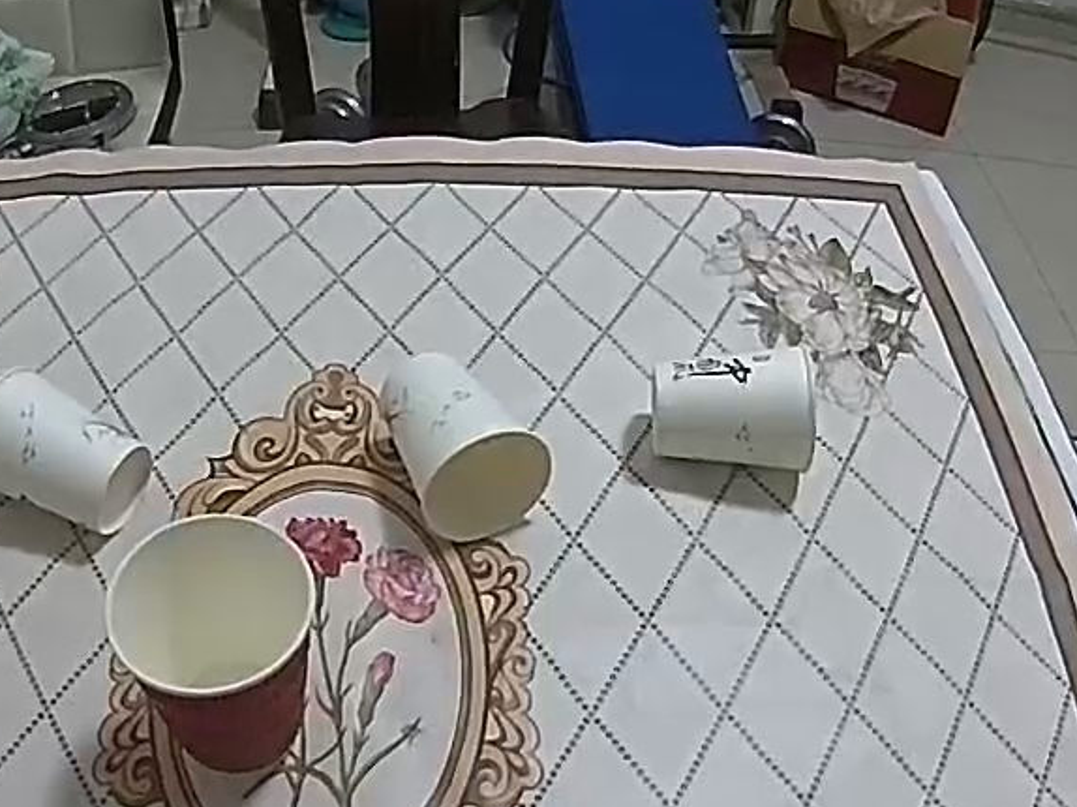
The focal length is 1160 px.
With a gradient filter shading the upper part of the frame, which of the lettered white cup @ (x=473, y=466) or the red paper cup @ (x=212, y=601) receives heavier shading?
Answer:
The lettered white cup.
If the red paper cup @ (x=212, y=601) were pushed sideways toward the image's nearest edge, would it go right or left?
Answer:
Left.
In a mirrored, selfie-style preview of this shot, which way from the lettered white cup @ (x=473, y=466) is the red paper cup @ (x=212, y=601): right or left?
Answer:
Right.
